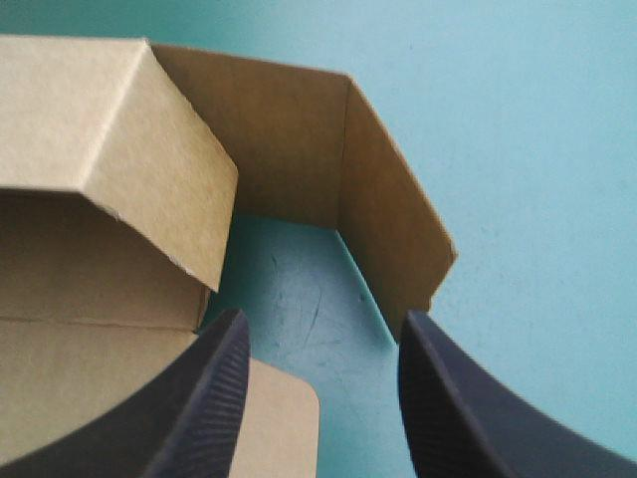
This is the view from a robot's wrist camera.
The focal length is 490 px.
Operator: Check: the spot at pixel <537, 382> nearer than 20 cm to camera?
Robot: no
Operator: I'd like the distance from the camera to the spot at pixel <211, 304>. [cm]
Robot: 37.9 cm
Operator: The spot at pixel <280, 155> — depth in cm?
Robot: 32.8 cm
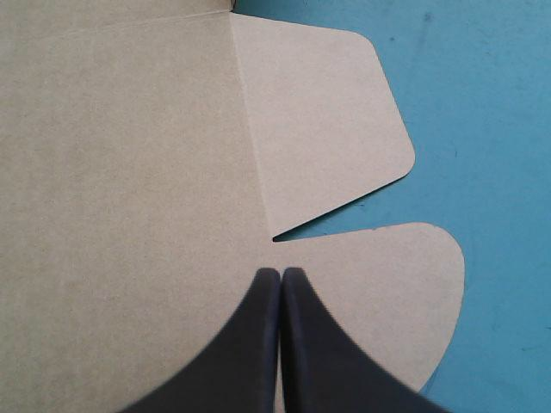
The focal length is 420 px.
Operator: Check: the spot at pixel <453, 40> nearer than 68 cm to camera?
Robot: yes
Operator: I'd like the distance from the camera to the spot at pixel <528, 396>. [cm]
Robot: 19.8 cm
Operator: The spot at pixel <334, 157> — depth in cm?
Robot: 25.8 cm
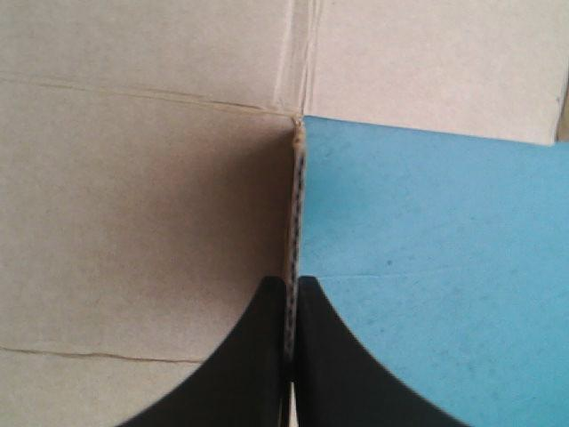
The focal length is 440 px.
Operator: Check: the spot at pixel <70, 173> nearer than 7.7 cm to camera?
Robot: no
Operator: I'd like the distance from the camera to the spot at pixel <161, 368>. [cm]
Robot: 18.1 cm
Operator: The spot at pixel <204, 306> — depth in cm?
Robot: 17.6 cm
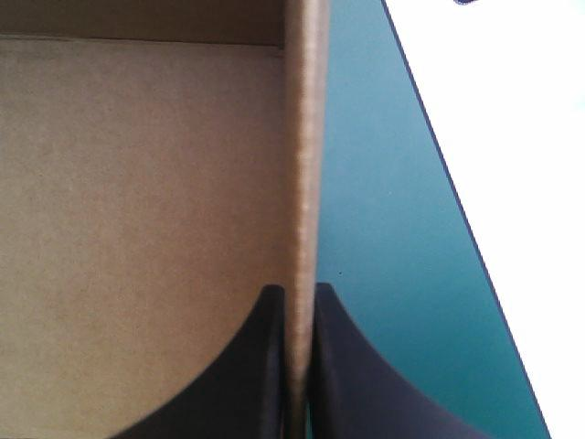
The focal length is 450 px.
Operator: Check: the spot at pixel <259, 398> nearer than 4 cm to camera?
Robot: no
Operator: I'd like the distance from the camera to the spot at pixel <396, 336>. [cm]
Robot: 25.3 cm
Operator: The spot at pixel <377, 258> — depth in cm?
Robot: 25.1 cm
